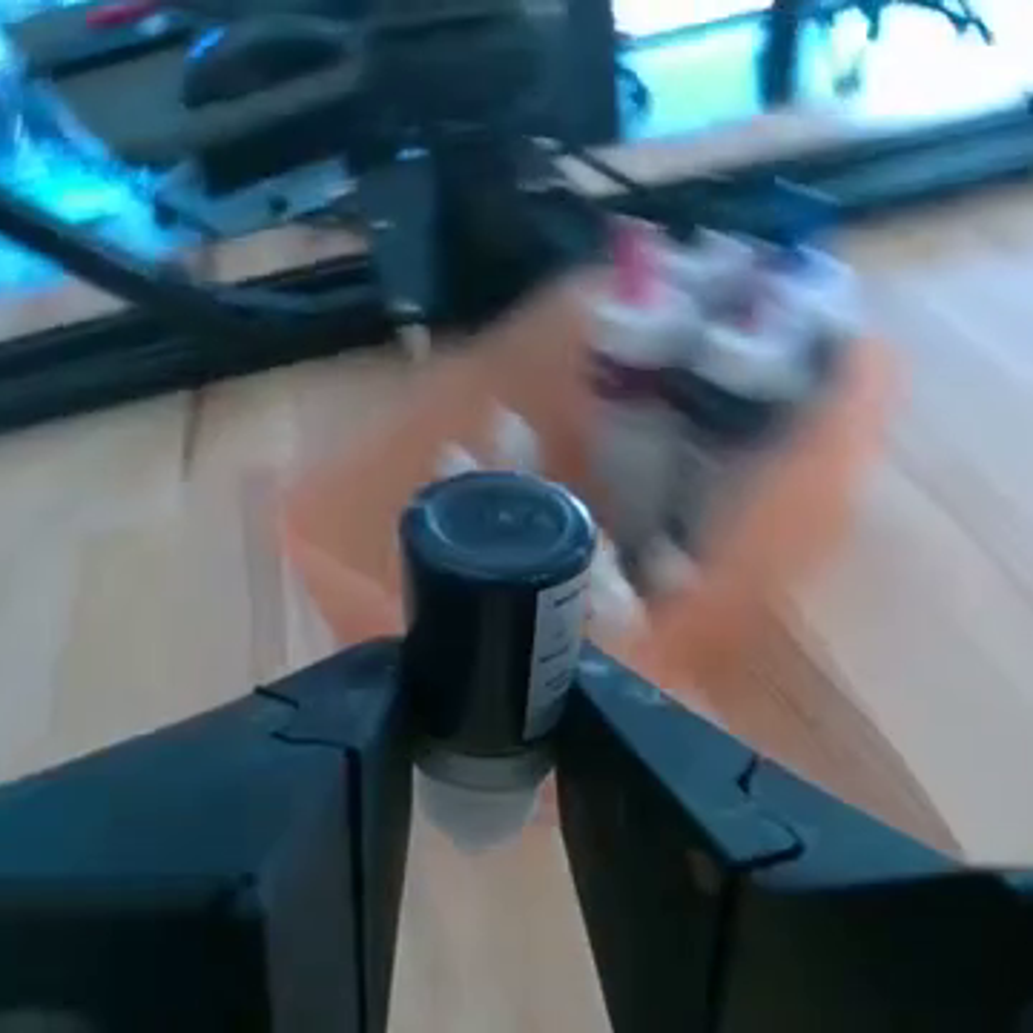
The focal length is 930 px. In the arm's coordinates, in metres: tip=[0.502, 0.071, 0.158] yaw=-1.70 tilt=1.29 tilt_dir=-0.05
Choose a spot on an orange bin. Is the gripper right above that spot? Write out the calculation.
Orange bin: at (520, 362)
Spot straight below the gripper: (494, 674)
Offset right in the picture: about 0.010 m
Offset up in the picture: about 0.214 m
Picture right, in the arm's axes = (cos(yaw), sin(yaw)) = (cos(-1.70), sin(-1.70)) = (-0.129, -0.992)
Picture up, in the arm's axes = (-sin(yaw), cos(yaw)) = (0.992, -0.129)
Move = offset right * picture right + offset up * picture up = 0.010 * (-0.129, -0.992) + 0.214 * (0.992, -0.129) = (0.211, -0.038) m
Goal = tip + move = (0.502, 0.071) + (0.211, -0.038) = (0.713, 0.033) m
Length of the move = sqrt(0.211^2 + (-0.038)^2) = 0.214 m
Lined up (within 0.02 m)? 0.214 >= 0.02, so no
